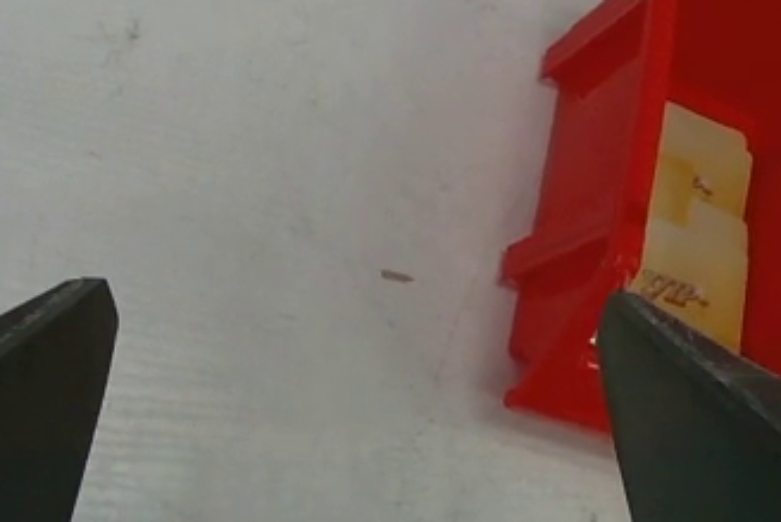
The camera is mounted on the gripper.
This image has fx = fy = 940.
To be in line with the red bin at pixel (x=725, y=32), the fingertips should slide 5 inches to the right.
The along-axis distance from the fingertips to the red bin at pixel (x=725, y=32) works out to 8 inches.
